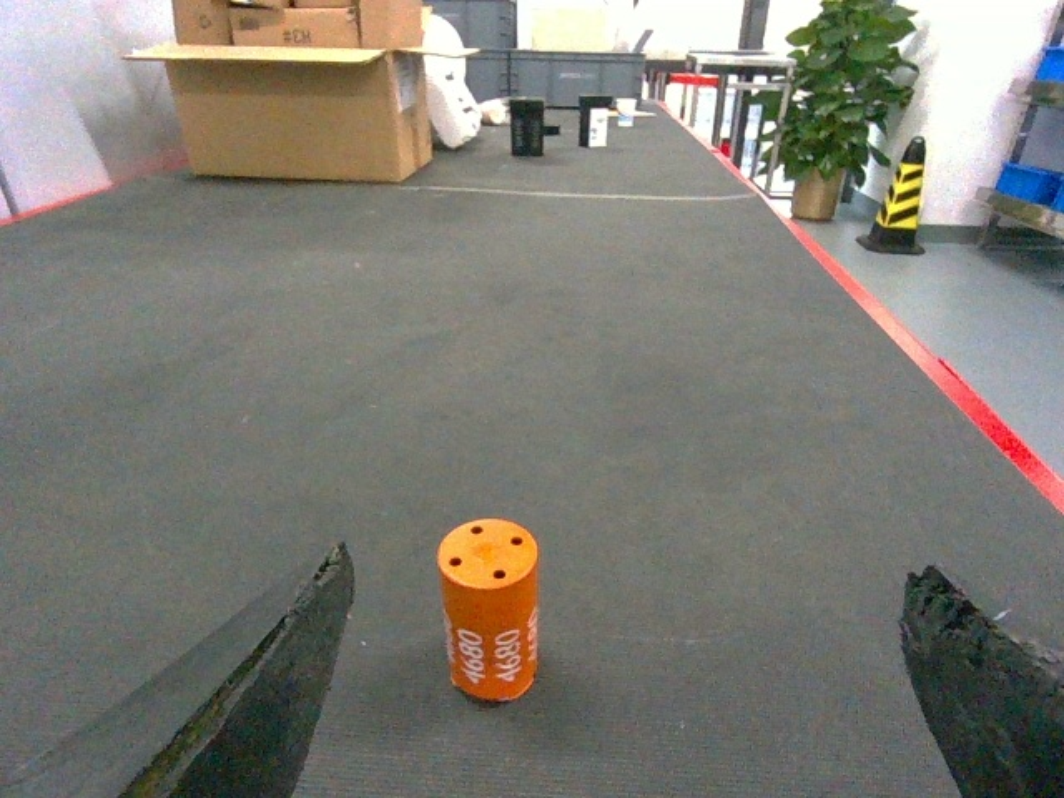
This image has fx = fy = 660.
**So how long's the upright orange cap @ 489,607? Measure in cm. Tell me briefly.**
The length of the upright orange cap @ 489,607 is about 8.9 cm.

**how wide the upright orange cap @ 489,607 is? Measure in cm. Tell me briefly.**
The upright orange cap @ 489,607 measures 4.3 cm across.

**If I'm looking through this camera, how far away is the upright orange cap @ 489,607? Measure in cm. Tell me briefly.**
In camera coordinates, the upright orange cap @ 489,607 has a depth of 28.9 cm.

